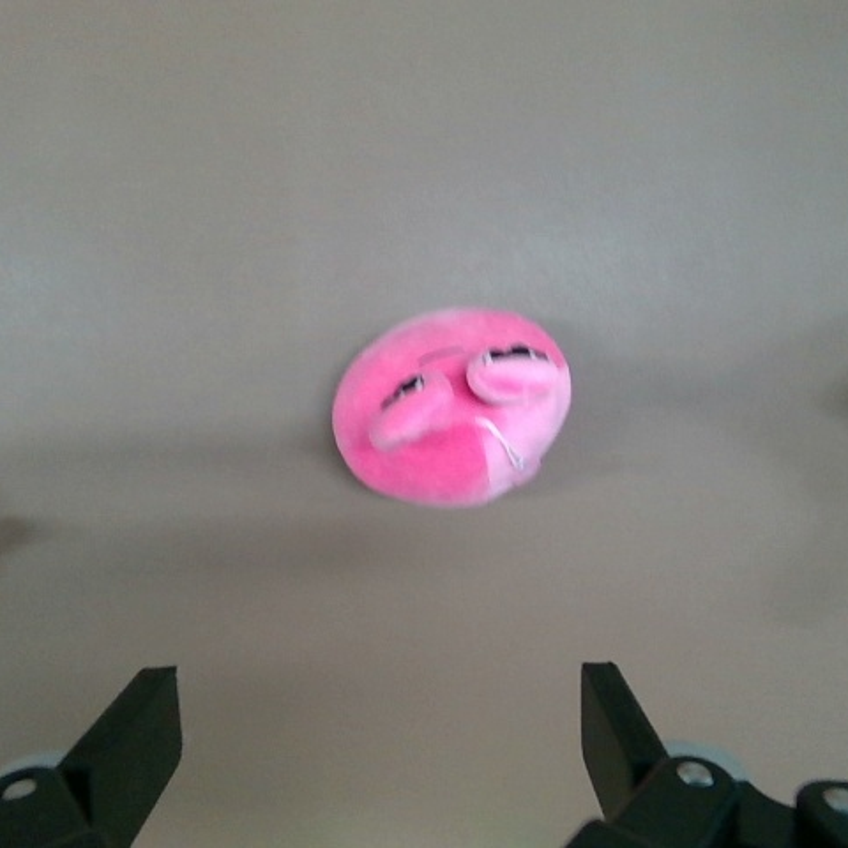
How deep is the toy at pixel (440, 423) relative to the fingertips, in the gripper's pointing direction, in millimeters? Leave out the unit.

339

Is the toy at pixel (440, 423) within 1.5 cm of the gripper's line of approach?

no

